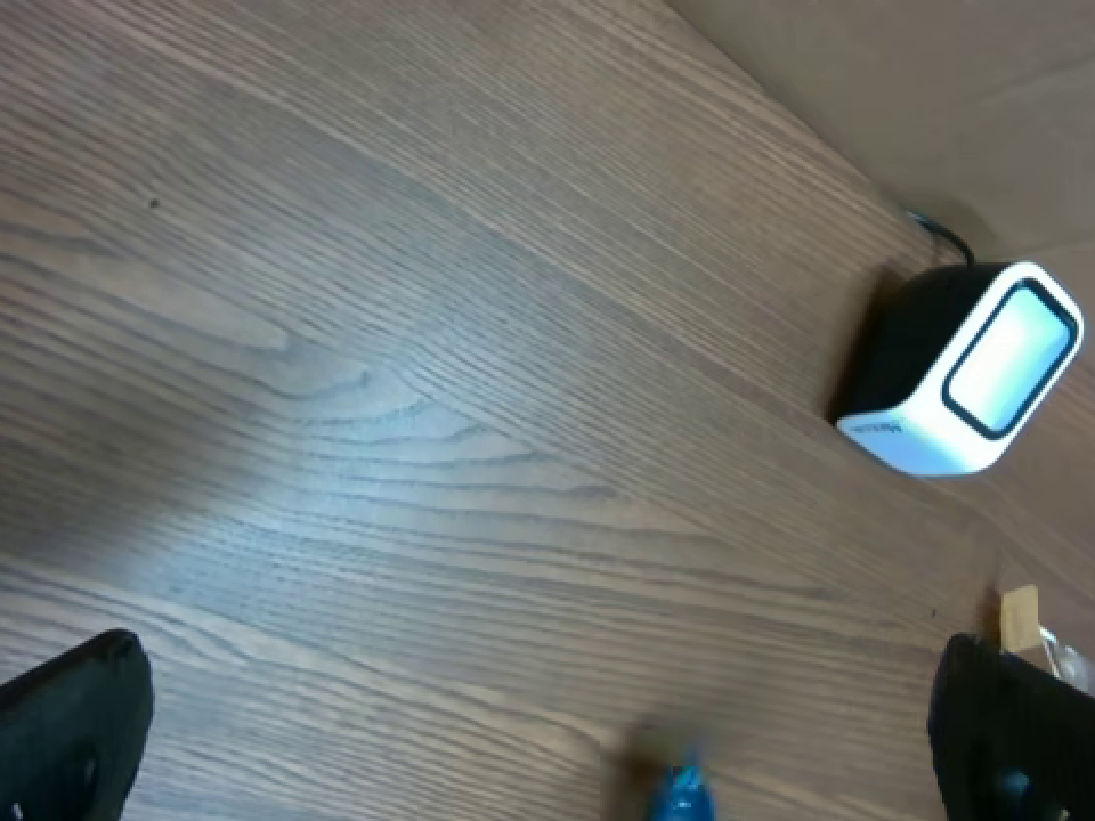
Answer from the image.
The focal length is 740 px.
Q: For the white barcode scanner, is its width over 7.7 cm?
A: Yes
